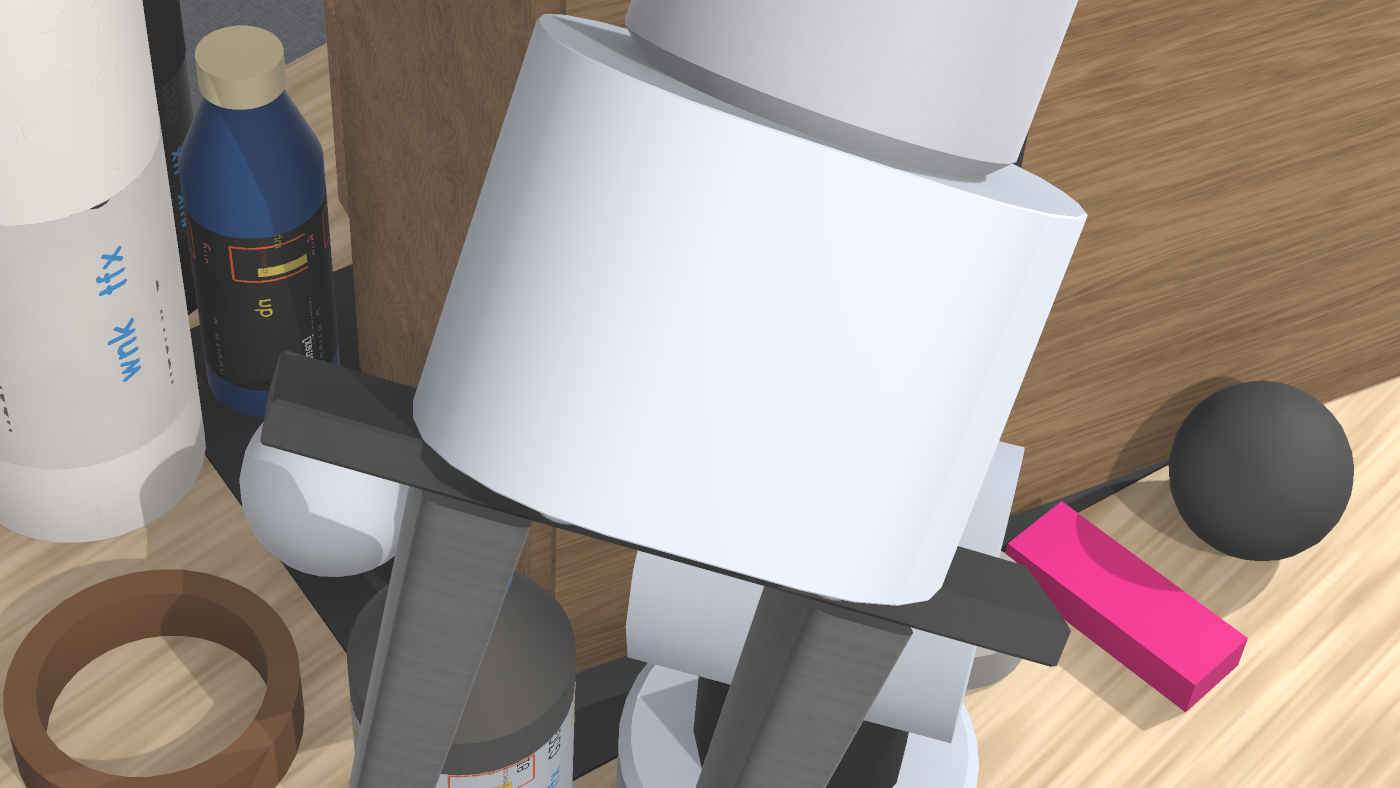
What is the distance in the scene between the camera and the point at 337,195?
0.98 meters

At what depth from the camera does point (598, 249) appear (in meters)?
0.26

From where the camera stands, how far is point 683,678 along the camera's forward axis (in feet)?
2.53

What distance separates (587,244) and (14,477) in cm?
60.6

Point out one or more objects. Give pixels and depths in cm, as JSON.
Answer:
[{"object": "ball", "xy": [1261, 471], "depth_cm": 82.3}]

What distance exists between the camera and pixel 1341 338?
89.8 cm

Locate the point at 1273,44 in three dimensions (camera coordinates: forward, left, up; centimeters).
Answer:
(75.0, -18.6, 11.3)

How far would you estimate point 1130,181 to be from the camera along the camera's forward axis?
2.509 ft

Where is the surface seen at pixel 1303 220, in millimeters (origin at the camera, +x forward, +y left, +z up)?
(829, -216, 62)

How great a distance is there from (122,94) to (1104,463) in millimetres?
389

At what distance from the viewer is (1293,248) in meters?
0.84

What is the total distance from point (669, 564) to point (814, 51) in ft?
1.34

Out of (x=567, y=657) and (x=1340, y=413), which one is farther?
(x=1340, y=413)

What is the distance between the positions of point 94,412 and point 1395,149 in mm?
467

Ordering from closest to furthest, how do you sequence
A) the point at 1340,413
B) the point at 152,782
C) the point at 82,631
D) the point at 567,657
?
the point at 567,657
the point at 152,782
the point at 82,631
the point at 1340,413

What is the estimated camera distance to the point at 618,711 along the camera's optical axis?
803mm

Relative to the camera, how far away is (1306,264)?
85.0cm

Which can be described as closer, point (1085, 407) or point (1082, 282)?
point (1082, 282)
